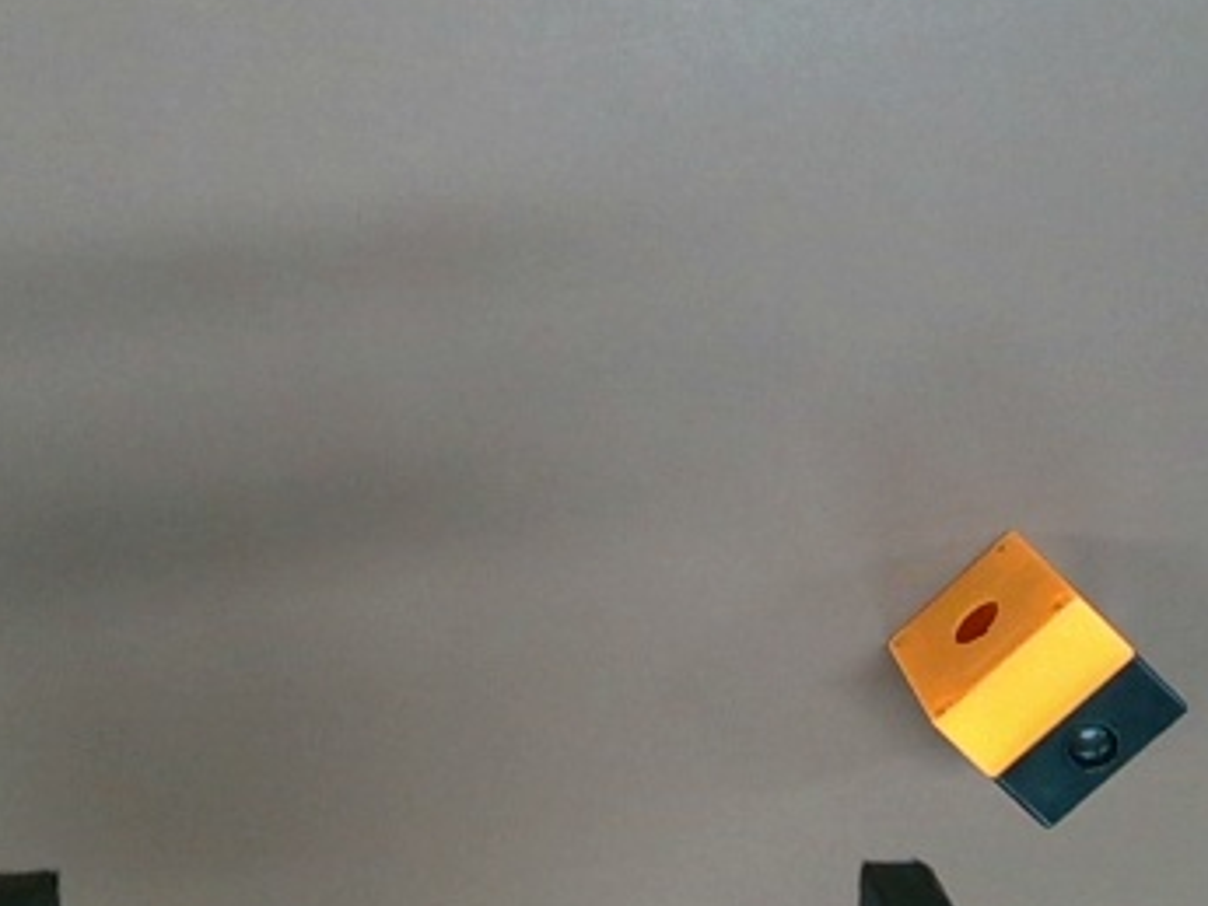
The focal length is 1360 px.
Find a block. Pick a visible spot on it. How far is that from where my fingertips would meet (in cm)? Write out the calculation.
Where the fingertips would meet: pixel (461, 890), depth ≈ 16.4 cm
Block: pixel (1027, 680), depth ≈ 49.5 cm
Ahead = object depth − fingertip depth = 49.5 − 16.4 = 33.1 cm
Right of the fingertips ≈ 18.5 cm
Down from the fingertips ≈ 4.4 cm
Straight-line distance = √(ahead² + right² + down²) = √(33.1² + 18.5² + 4.4²) = 38.2 cm
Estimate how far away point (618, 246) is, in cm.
53.2
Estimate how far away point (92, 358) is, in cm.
54.4
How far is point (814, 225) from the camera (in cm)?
52.9
